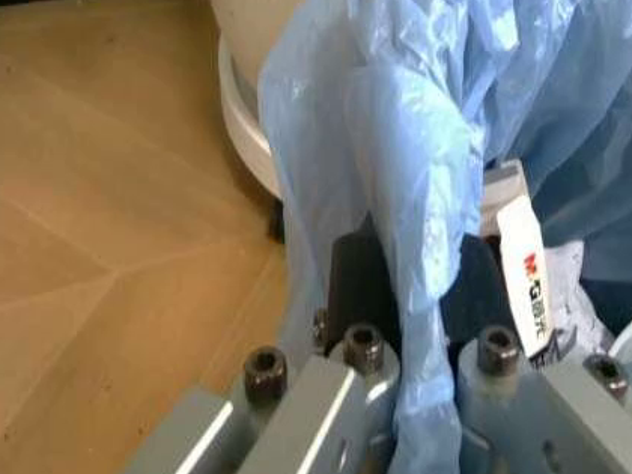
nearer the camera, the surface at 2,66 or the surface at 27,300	The surface at 27,300.
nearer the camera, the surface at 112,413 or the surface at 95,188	The surface at 112,413.
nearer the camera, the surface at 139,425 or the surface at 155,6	The surface at 139,425.
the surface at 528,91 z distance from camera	18 centimetres.
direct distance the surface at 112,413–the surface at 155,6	52 centimetres.
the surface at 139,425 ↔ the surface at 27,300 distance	17 centimetres.
